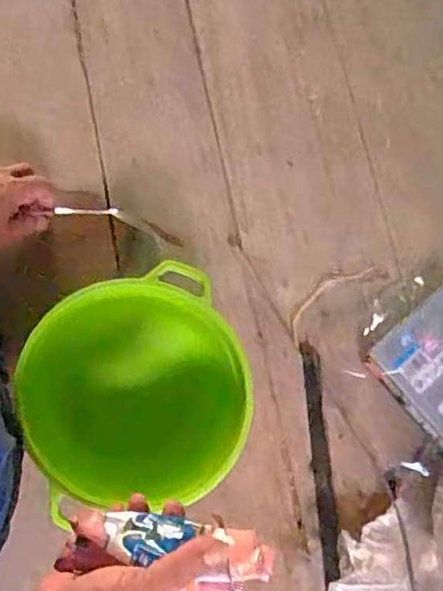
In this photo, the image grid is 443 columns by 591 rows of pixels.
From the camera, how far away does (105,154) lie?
2.351 ft

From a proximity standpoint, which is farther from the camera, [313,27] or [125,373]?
[313,27]

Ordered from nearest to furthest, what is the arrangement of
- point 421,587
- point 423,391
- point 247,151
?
1. point 421,587
2. point 423,391
3. point 247,151

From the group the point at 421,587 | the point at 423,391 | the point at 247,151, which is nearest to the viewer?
the point at 421,587

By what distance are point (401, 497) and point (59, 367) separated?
1.232 ft

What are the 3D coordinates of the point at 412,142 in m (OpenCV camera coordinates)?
(0.226, -0.183, 0.799)

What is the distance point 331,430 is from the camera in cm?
68.0

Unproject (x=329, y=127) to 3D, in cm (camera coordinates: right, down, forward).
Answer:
(12.9, -20.7, 80.1)

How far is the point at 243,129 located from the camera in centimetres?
78.0

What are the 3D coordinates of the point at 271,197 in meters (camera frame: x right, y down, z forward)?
(0.057, -0.115, 0.754)

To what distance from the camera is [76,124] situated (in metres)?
0.718

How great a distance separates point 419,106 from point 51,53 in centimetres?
45.4

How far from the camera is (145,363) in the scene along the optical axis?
61.5cm

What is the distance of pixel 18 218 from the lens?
2.080 feet

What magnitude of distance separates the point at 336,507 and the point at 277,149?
1.367 feet

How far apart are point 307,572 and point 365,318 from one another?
275 mm

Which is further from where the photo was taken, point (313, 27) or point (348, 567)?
point (313, 27)

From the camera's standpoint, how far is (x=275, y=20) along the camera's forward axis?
2.733ft

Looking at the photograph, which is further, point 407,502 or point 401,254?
point 401,254

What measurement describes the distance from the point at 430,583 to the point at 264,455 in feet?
0.631

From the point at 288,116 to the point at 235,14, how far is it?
0.555 feet

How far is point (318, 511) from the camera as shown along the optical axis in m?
0.653

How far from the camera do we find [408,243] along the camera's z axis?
0.756m
